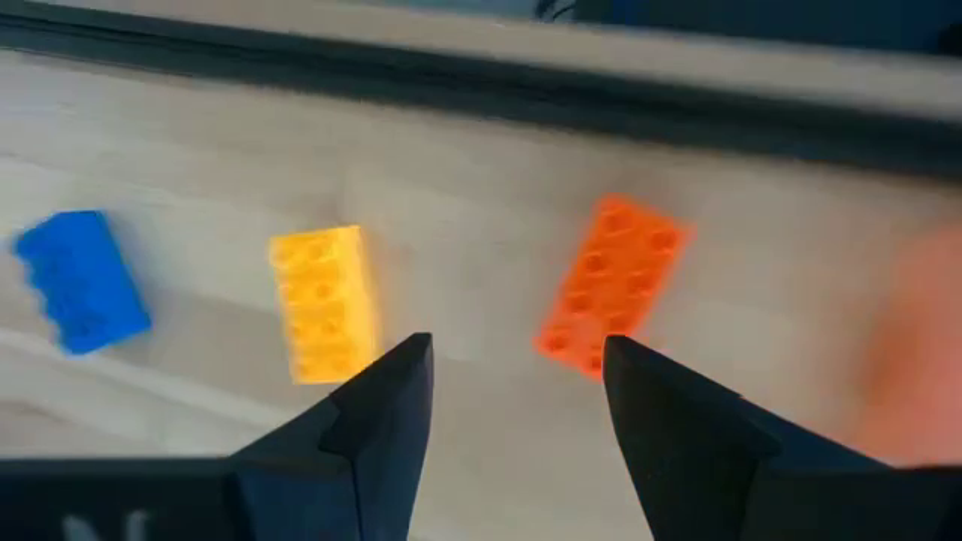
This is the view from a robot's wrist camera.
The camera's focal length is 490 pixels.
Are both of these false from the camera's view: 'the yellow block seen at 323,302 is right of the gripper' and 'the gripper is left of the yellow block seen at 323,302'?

Yes

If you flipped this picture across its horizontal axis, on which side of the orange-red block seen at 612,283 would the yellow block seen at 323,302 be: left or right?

Left

